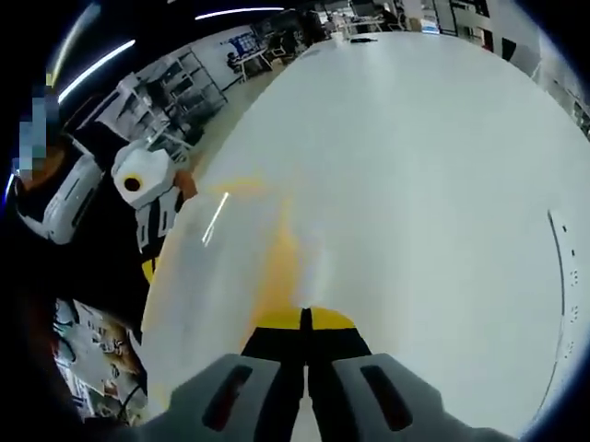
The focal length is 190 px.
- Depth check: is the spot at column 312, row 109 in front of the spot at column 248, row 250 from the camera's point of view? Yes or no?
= no
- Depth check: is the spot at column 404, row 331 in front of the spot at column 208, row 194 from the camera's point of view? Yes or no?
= yes
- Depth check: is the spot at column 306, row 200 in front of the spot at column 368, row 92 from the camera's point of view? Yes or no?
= yes
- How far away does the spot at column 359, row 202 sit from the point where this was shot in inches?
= 7.8
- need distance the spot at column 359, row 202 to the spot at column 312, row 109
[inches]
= 10.2
